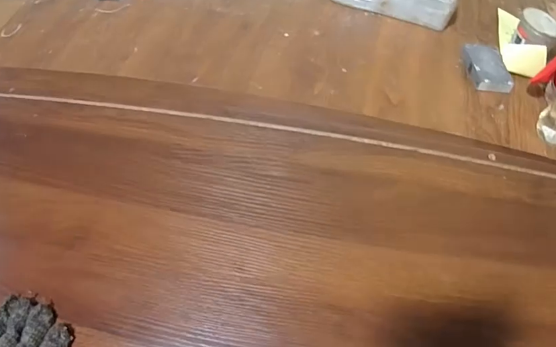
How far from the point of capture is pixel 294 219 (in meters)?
0.384

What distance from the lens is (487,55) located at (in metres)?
0.646

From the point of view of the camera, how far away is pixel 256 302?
1.135ft

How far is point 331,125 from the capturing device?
1.470 ft

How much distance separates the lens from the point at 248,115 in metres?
0.455

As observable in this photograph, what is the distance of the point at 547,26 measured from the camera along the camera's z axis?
1.970 feet

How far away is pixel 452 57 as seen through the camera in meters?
0.676

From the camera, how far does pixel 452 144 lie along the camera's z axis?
443 millimetres

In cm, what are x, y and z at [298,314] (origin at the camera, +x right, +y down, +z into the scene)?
(1.6, 12.0, 33.7)

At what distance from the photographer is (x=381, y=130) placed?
0.447 metres

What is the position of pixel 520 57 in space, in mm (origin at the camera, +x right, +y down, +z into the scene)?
(436, -219, 640)
